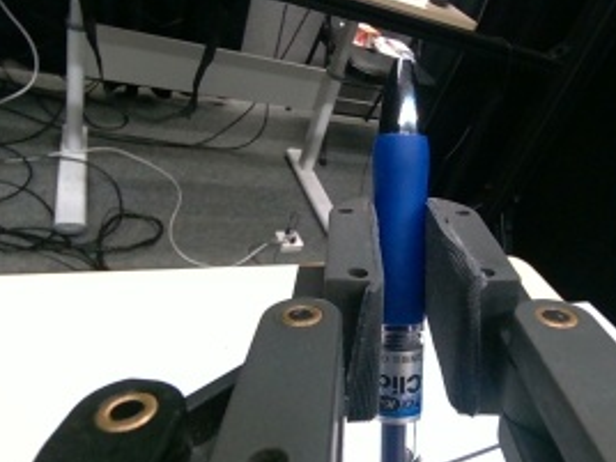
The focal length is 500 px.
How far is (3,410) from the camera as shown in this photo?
27.4 cm

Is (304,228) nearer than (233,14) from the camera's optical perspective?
Yes

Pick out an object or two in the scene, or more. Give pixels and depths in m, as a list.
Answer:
- blue pen (401,233): 0.104 m

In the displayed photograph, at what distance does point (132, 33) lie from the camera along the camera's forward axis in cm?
141.3

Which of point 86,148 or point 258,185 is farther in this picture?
point 258,185

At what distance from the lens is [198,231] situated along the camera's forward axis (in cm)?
145.0

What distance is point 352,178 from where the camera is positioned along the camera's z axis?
1984 millimetres

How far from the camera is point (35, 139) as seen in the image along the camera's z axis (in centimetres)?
156.5

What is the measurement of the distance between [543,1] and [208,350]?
1.169m

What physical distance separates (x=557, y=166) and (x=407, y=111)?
4.390 feet

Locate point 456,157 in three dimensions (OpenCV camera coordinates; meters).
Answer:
(0.424, -0.210, 1.390)

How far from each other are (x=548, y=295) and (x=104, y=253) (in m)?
1.074

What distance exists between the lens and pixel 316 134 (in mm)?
1771

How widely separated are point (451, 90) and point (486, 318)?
1.342 meters

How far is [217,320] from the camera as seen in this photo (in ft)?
1.258

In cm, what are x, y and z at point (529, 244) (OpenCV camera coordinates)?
(63.4, 3.9, 136.3)

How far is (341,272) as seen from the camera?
0.266 feet

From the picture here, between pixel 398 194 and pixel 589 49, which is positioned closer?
pixel 398 194
